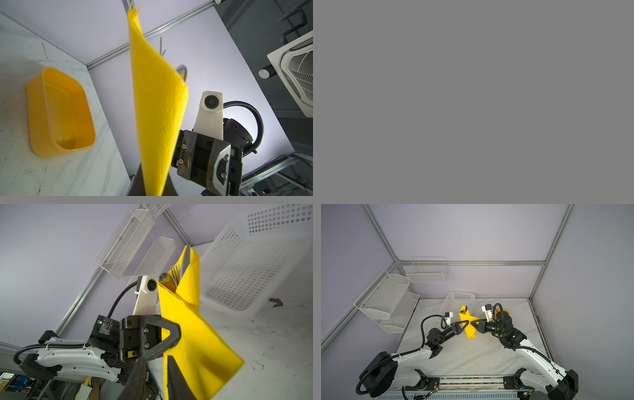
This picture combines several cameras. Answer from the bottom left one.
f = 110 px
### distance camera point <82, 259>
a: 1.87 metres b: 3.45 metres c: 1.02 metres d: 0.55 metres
d

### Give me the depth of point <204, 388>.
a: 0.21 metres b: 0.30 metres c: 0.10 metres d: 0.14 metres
c

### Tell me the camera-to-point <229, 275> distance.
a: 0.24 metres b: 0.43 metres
b

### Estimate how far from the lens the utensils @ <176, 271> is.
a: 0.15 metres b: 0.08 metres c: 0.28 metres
a

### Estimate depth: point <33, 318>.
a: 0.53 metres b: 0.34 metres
a

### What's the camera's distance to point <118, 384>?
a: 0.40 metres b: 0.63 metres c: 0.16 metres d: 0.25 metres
b

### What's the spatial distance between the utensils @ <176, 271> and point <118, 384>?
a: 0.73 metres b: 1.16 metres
a

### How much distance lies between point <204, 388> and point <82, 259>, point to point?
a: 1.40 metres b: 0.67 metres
b

